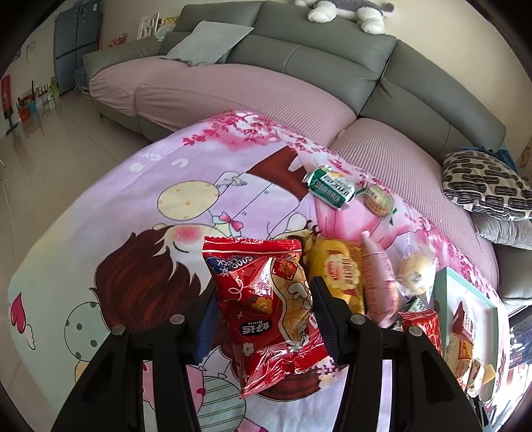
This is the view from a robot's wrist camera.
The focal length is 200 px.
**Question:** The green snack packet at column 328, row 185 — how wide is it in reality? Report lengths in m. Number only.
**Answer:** 0.064

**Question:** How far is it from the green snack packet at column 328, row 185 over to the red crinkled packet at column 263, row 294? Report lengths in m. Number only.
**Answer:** 0.202

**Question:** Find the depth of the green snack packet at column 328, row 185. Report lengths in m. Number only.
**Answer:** 0.255

